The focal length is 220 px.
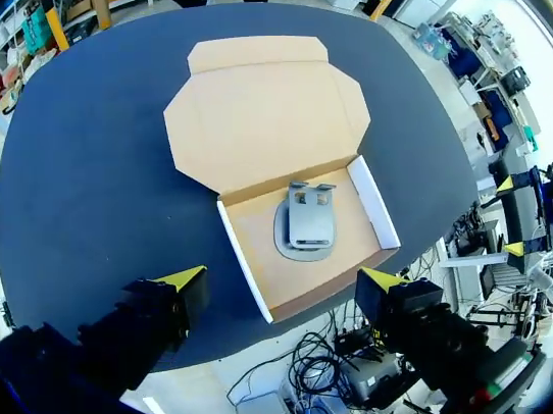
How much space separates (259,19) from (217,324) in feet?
1.893

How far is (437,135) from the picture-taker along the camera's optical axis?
0.401 m

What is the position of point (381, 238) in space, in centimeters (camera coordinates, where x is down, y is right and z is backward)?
(4.6, 14.7, -27.8)

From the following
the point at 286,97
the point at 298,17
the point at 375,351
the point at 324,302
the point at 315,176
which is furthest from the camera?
the point at 375,351

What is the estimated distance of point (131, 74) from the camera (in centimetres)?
25.7

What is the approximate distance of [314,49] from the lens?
9.30 inches

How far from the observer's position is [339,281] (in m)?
0.251

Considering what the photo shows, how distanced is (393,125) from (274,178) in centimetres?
28.9

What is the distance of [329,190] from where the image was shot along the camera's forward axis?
0.270 metres

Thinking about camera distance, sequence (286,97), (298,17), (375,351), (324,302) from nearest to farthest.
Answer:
1. (286,97)
2. (324,302)
3. (298,17)
4. (375,351)

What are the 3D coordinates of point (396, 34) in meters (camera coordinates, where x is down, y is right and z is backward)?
(-2.569, 1.792, -2.061)

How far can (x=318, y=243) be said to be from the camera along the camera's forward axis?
25.4 cm

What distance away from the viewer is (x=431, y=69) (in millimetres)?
2045

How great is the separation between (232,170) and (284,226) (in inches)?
3.72

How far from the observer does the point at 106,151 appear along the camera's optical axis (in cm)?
22.8

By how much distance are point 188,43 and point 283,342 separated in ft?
3.565

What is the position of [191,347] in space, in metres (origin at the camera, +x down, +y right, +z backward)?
(0.173, -0.104, -0.208)

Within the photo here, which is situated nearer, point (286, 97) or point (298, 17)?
point (286, 97)

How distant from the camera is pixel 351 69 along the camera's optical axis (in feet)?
1.210

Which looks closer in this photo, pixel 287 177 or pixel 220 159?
pixel 220 159

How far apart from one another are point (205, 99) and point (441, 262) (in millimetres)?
1764

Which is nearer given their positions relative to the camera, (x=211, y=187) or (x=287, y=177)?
(x=211, y=187)

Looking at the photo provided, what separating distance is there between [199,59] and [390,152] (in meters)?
0.334
